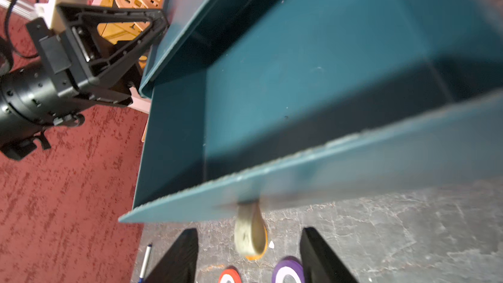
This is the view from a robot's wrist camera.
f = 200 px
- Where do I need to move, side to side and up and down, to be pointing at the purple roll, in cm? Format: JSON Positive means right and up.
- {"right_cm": 5.3, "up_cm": -17.7}
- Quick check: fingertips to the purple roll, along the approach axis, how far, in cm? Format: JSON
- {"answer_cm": 9.2}
